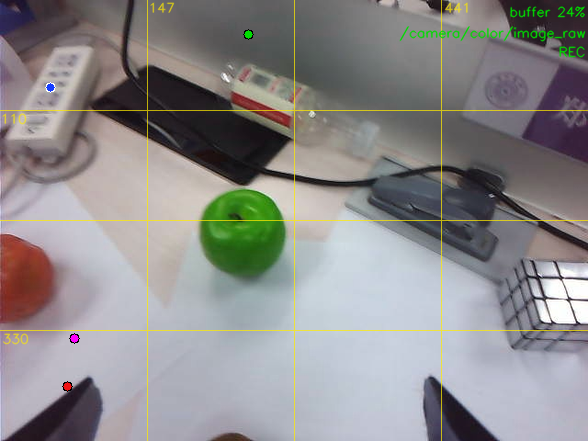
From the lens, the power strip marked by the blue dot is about 532 mm away.
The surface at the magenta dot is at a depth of 382 mm.
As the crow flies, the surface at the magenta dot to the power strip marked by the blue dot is 332 mm.
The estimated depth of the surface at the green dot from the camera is 521 mm.
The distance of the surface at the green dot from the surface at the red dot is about 428 mm.
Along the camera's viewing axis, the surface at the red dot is 358 mm out.
